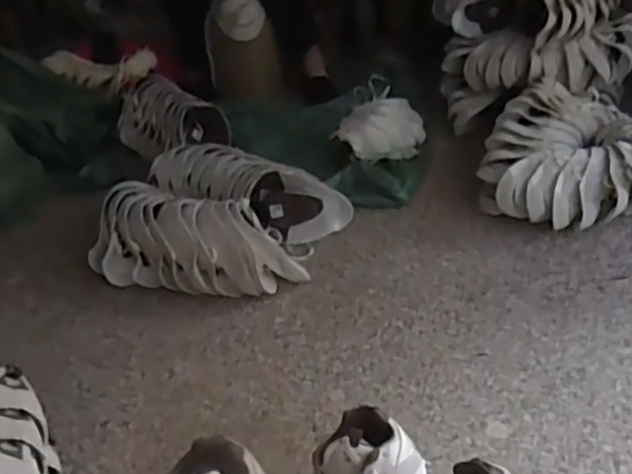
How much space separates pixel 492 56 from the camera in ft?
5.646

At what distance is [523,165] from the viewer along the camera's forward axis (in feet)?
4.554

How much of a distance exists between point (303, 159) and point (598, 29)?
84.9 centimetres

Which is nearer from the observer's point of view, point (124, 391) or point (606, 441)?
point (606, 441)

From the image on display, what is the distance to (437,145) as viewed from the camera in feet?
5.774

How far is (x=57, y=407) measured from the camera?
111.7 cm

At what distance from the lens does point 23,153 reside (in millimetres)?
1617

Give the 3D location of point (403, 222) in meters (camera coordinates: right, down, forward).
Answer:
(0.199, -0.034, 1.495)

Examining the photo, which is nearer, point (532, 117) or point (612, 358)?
point (612, 358)

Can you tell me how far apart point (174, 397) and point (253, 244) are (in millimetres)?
314

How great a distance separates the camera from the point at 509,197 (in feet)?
4.472

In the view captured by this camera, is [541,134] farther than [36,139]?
No

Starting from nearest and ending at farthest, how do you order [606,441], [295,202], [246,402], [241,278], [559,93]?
[606,441], [246,402], [241,278], [295,202], [559,93]

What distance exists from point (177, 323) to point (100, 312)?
169mm

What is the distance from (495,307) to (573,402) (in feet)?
0.812

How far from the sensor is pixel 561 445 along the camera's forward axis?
0.956 metres

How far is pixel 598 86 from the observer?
169.0 centimetres

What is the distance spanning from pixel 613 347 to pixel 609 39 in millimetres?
974

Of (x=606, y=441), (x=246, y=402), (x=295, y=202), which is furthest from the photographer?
(x=295, y=202)

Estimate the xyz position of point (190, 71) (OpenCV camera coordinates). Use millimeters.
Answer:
(-385, -509, 2056)

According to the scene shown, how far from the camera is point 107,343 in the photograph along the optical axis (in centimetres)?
123.1

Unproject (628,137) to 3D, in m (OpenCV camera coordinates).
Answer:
(0.673, -0.215, 1.400)

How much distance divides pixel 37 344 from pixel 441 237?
0.835 m
